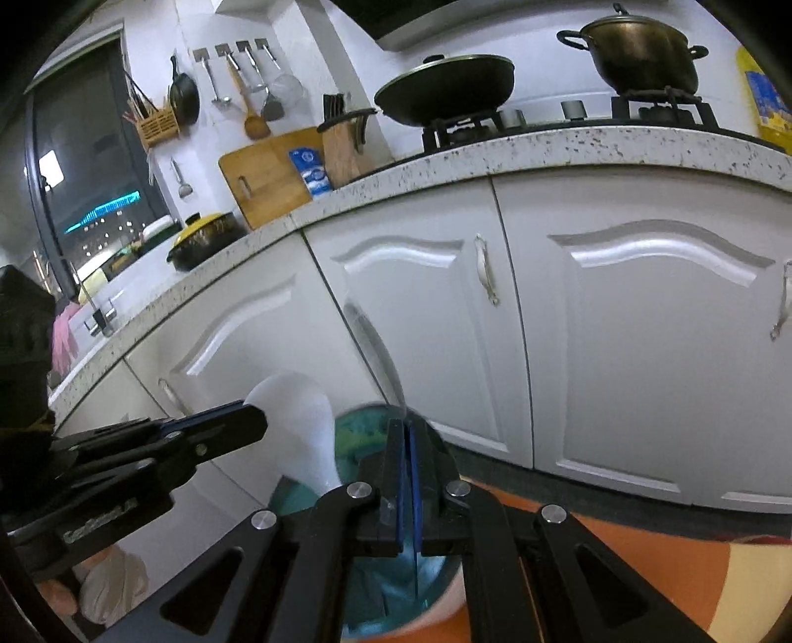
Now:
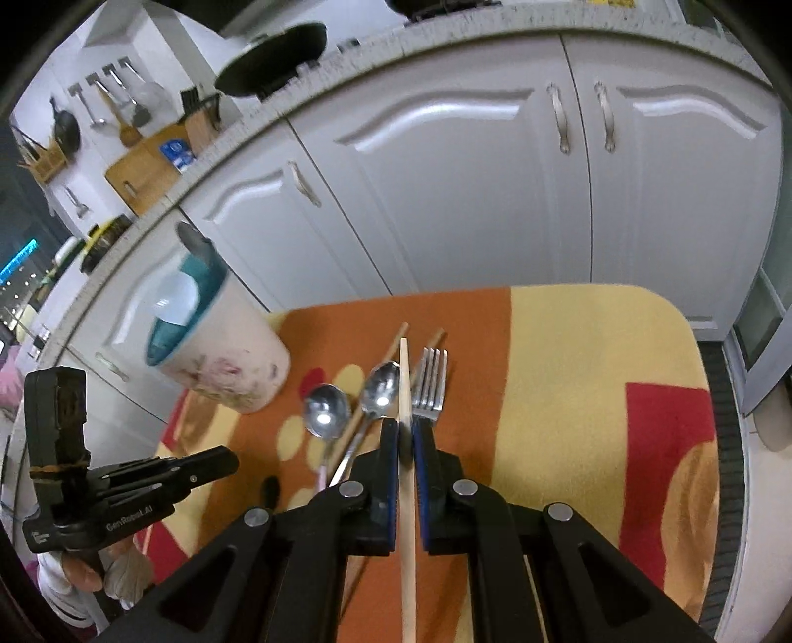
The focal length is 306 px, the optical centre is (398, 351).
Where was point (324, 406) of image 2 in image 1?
out of view
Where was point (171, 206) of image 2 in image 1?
[293, 230]
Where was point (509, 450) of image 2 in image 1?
out of view
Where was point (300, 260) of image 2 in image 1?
[441, 350]
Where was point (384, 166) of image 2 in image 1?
[597, 290]
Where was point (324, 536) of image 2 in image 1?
on the gripper
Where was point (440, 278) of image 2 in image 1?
[595, 422]
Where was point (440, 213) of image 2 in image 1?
[633, 362]
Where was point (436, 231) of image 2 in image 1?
[618, 378]
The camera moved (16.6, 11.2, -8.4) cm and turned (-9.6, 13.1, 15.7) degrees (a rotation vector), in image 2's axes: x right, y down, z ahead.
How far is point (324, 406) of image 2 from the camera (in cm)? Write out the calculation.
Match in image 1: out of view, so can't triangulate
Depth ≈ 22.0 cm
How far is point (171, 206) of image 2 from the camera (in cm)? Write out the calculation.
Match in image 1: (293, 230)
Lens distortion: too large to triangulate
Depth ≈ 56.9 cm
